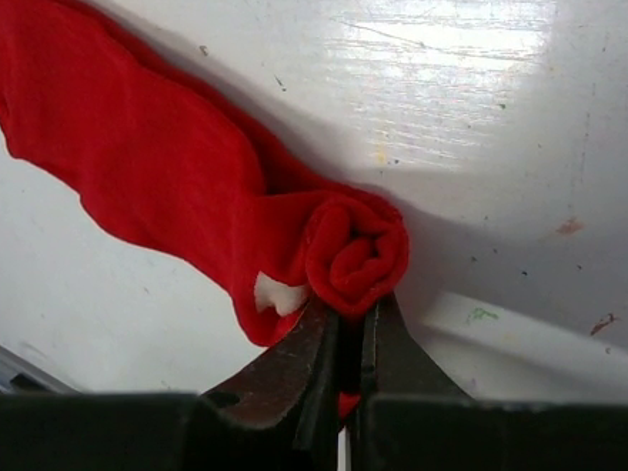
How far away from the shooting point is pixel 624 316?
12.0 centimetres

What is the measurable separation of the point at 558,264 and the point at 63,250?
25.3 cm

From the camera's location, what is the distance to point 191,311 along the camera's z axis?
0.252m

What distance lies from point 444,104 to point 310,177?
0.046 meters

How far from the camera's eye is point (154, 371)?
1.068ft

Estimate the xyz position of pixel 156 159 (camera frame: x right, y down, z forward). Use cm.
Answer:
(-4.9, -2.4, 18.0)

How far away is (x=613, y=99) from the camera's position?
96 mm

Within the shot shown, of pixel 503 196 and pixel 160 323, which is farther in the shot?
pixel 160 323

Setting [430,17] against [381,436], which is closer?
[381,436]

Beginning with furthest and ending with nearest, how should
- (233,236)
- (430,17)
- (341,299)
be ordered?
(233,236) → (341,299) → (430,17)

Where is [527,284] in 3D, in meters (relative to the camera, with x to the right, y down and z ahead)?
(0.052, 0.012, 0.132)

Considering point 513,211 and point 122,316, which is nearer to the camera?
point 513,211

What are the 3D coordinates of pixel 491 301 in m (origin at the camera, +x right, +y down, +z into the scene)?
(0.046, 0.017, 0.142)

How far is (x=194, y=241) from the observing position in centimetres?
19.3

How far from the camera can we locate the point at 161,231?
0.655 ft

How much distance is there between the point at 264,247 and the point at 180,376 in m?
0.179

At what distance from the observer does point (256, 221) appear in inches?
5.86

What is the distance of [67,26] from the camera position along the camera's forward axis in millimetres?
171

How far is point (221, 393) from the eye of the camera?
0.081 metres

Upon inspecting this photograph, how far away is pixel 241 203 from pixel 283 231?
15 mm

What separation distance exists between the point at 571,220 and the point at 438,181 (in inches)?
1.24

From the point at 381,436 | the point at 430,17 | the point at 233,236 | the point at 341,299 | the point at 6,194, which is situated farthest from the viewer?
the point at 6,194

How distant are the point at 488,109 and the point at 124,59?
105 millimetres
